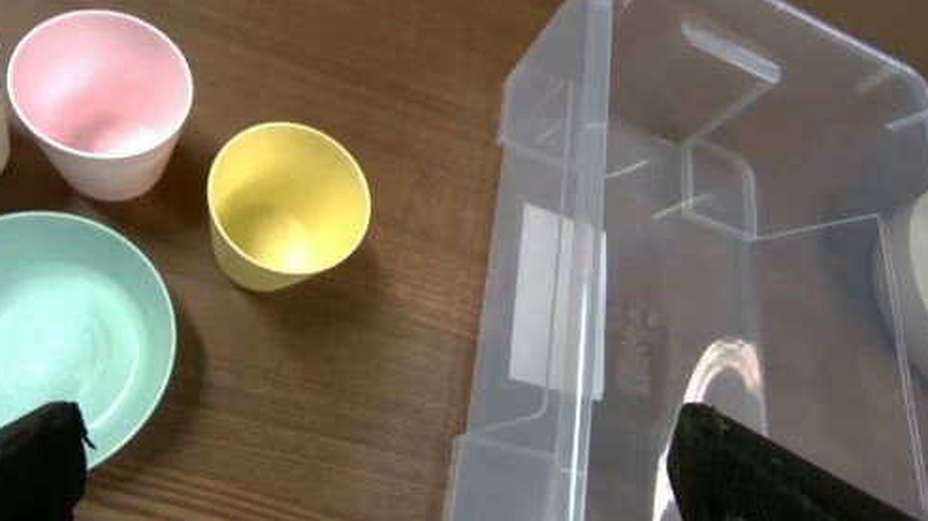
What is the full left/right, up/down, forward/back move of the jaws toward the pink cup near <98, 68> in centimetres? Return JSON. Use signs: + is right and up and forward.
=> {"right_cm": -14.5, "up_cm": 0.3, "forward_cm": 24.2}
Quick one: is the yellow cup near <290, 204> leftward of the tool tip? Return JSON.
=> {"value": true}
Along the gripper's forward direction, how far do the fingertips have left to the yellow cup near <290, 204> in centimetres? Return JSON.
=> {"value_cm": 25.3}
